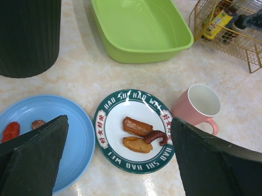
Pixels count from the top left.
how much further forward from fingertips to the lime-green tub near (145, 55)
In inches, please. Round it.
12in
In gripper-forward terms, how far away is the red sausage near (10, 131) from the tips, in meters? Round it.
0.08m
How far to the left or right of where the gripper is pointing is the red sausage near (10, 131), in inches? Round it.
8in left
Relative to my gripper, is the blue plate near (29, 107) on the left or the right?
left
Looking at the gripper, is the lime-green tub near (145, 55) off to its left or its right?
right
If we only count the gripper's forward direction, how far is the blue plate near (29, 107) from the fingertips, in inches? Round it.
6in
